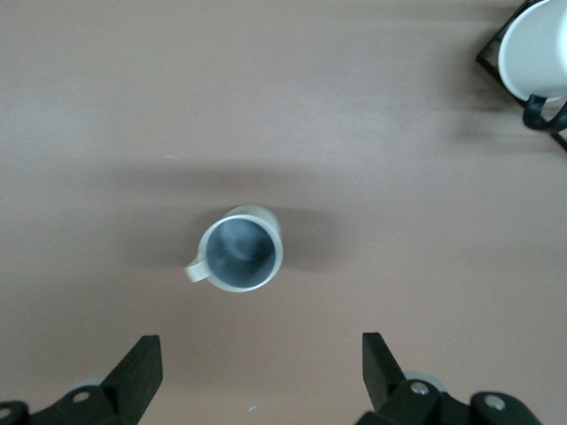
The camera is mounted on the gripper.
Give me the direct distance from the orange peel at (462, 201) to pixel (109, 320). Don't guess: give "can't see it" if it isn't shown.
can't see it
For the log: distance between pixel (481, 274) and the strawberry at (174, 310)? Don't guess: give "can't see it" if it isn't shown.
can't see it
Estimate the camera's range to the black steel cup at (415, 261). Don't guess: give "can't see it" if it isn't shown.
can't see it
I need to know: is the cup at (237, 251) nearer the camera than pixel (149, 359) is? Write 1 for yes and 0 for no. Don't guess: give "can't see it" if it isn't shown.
0
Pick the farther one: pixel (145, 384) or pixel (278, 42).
pixel (278, 42)
